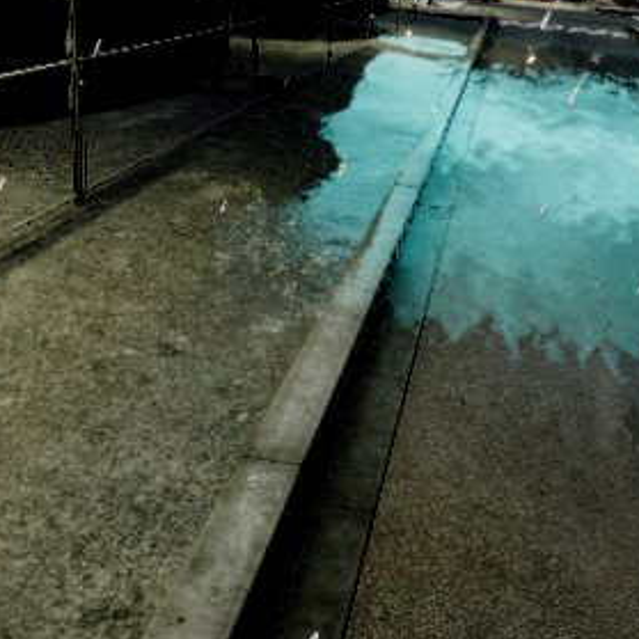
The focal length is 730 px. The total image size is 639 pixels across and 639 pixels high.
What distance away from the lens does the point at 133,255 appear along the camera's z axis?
701 cm

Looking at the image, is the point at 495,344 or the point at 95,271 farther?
the point at 95,271

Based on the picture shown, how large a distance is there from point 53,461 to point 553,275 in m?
4.61

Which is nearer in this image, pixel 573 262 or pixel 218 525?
pixel 218 525

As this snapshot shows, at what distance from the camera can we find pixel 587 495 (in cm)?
438

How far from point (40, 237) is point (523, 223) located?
5097 mm

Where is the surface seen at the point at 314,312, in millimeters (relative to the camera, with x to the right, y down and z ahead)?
(-11, -108, 6614)

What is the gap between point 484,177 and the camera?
9.91 metres

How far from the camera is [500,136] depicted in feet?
39.9

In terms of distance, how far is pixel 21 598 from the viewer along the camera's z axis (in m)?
4.03

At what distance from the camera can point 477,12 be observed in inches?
1413

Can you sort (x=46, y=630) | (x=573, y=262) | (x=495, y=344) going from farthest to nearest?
1. (x=573, y=262)
2. (x=495, y=344)
3. (x=46, y=630)

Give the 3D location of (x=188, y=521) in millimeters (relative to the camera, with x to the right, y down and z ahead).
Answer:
(-679, 1045, 4476)

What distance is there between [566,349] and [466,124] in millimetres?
7654

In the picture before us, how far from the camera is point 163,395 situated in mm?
5439

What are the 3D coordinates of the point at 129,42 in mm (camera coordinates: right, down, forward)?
(-3077, -4546, 11736)

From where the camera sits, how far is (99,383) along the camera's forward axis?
5.39 meters

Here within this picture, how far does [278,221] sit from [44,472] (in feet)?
13.8

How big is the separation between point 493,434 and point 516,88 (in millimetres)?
13953

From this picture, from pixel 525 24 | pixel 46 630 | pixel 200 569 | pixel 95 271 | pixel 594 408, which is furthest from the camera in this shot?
pixel 525 24

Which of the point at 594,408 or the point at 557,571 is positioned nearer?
the point at 557,571

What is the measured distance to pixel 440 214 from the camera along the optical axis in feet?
27.2

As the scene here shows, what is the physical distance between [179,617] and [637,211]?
7651 mm
